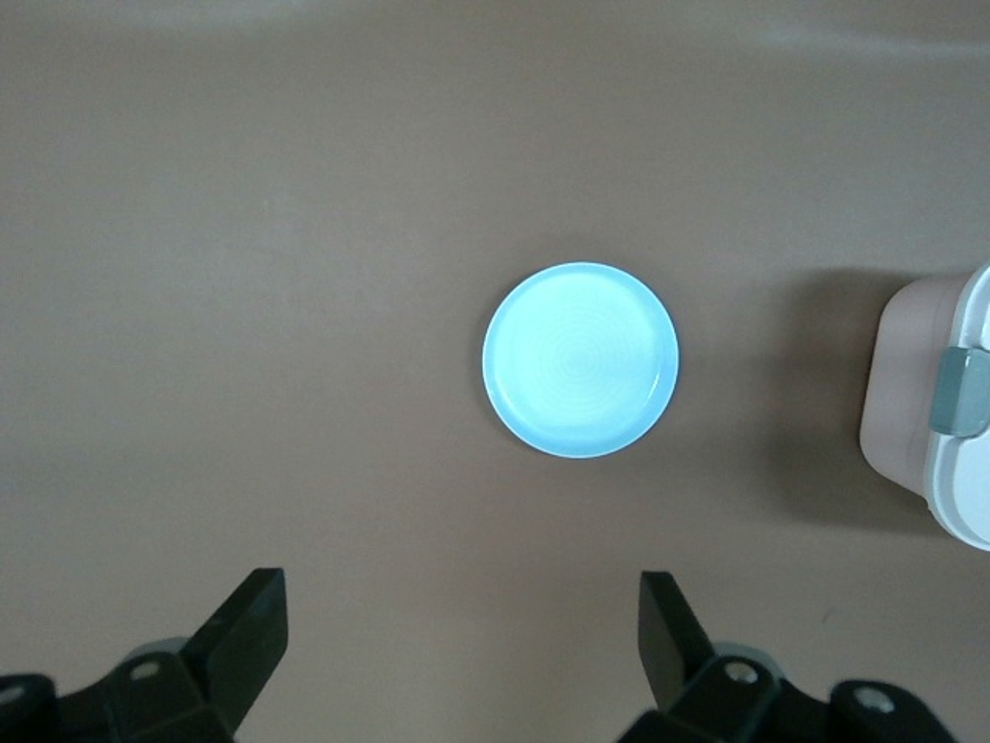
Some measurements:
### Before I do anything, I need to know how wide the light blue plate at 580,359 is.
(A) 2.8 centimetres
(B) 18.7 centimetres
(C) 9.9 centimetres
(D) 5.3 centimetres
B

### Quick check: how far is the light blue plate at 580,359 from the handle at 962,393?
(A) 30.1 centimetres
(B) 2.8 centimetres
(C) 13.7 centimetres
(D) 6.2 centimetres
A

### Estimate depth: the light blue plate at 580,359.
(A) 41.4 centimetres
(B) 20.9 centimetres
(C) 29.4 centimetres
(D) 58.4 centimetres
D

